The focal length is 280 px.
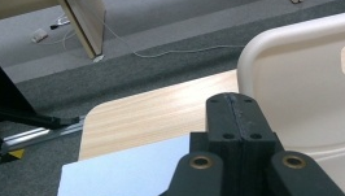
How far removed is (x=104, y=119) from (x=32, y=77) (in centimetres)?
143.1

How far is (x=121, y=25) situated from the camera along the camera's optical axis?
1794mm

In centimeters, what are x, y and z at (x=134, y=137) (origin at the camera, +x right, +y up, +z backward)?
(-3.8, -4.0, -29.8)

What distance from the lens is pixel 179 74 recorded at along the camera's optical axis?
133.2cm

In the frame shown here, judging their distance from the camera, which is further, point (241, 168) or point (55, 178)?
point (55, 178)

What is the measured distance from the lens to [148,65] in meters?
1.44

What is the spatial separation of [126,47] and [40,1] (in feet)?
1.49

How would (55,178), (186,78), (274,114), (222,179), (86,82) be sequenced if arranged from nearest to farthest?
(222,179) < (274,114) < (55,178) < (186,78) < (86,82)

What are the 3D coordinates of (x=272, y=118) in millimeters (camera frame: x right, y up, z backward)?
(39, -8, -105)

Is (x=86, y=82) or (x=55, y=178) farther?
(x=86, y=82)

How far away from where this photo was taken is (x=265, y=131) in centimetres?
7.6

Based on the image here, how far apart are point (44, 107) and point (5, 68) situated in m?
0.53

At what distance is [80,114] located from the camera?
1291 millimetres

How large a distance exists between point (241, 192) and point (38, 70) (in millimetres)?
1720

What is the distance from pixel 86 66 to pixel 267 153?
5.122ft

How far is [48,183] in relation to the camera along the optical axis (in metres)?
1.05

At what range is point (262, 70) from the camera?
93mm

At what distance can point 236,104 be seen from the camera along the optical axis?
0.09 metres

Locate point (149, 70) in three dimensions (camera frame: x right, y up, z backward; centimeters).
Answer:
(-10.7, 13.4, -140.5)

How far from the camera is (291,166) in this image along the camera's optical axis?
6.5 centimetres

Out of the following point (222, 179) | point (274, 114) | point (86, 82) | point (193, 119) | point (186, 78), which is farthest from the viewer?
point (86, 82)

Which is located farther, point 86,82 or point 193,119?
point 86,82

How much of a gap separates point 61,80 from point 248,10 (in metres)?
1.09
